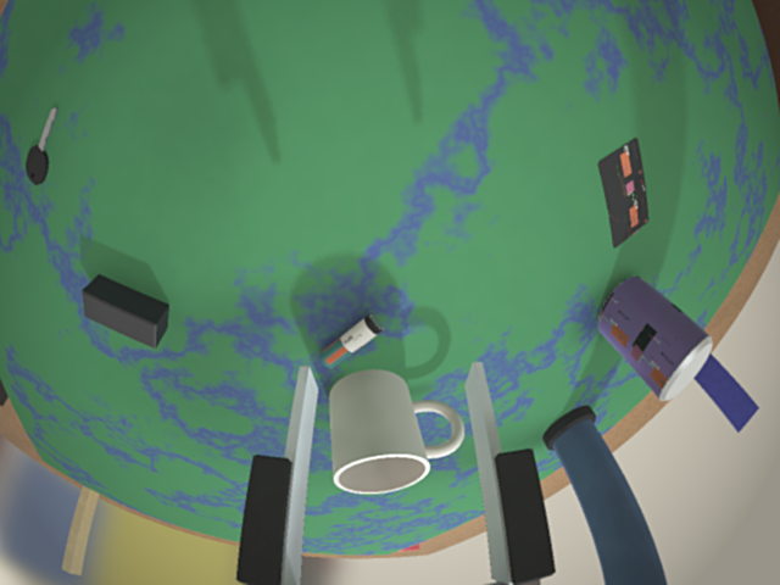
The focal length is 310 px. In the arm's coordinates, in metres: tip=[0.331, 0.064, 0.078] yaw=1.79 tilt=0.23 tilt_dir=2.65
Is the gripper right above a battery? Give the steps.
Battery: at (351, 340)
Where the gripper would land: (371, 289)
Error right in the image ≈ -0.016 m
Error up in the image ≈ -0.031 m
Image right, in the arm's axes = (cos(yaw), sin(yaw)) = (cos(1.79), sin(1.79)) = (-0.217, 0.976)
Image up, in the arm's axes = (-sin(yaw), cos(yaw)) = (-0.976, -0.217)
Move = error right × image right + error up × image up = -0.016 × (-0.217, 0.976) + (-0.031) × (-0.976, -0.217) = (0.034, -0.009) m
Target = tip + move = (0.331, 0.064) + (0.034, -0.009) = (0.365, 0.055) m
Length of the move = √(0.034² + (-0.009)²) = 0.035 m
Lined up (within 0.02 m)? 0.035 ≥ 0.02, so no
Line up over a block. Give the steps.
Block: at (126, 311)
Where the gripper would land: (371, 289)
Error right in the image ≈ -0.167 m
Error up in the image ≈ 0.019 m (measured parallel to the ground, though from here the point appears below the landing spot)
Image right, in the arm's axes = (cos(yaw), sin(yaw)) = (cos(1.79), sin(1.79)) = (-0.217, 0.976)
Image up, in the arm's axes = (-sin(yaw), cos(yaw)) = (-0.976, -0.217)
Move = error right × image right + error up × image up = -0.167 × (-0.217, 0.976) + 0.019 × (-0.976, -0.217) = (0.018, -0.167) m
Target = tip + move = (0.331, 0.064) + (0.018, -0.167) = (0.349, -0.103) m
Length of the move = √(0.018² + (-0.167)²) = 0.168 m
Already lined up (within 0.02 m)? 0.168 ≥ 0.02, so no
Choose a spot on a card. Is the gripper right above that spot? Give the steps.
Card: at (624, 190)
Where the gripper would land: (371, 289)
Error right in the image ≈ 0.209 m
Error up in the image ≈ 0.071 m
Image right, in the arm's axes = (cos(yaw), sin(yaw)) = (cos(1.79), sin(1.79)) = (-0.217, 0.976)
Image up, in the arm's axes = (-sin(yaw), cos(yaw)) = (-0.976, -0.217)
Move = error right × image right + error up × image up = 0.209 × (-0.217, 0.976) + 0.071 × (-0.976, -0.217) = (-0.115, 0.189) m
Target = tip + move = (0.331, 0.064) + (-0.115, 0.189) = (0.216, 0.253) m
Length of the move = √((-0.115)² + 0.189²) = 0.221 m
Lined up (within 0.02 m)? 0.221 ≥ 0.02, so no
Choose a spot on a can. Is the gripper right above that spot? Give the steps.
Can: at (653, 336)
Where the gripper would land: (371, 289)
Error right in the image ≈ 0.225 m
Error up in the image ≈ -0.032 m
Image right, in the arm's axes = (cos(yaw), sin(yaw)) = (cos(1.79), sin(1.79)) = (-0.217, 0.976)
Image up, in the arm's axes = (-sin(yaw), cos(yaw)) = (-0.976, -0.217)
Move = error right × image right + error up × image up = 0.225 × (-0.217, 0.976) + (-0.032) × (-0.976, -0.217) = (-0.018, 0.227) m
Target = tip + move = (0.331, 0.064) + (-0.018, 0.227) = (0.313, 0.291) m
Length of the move = √((-0.018)² + 0.227²) = 0.228 m
Lined up (within 0.02 m)? 0.228 ≥ 0.02, so no
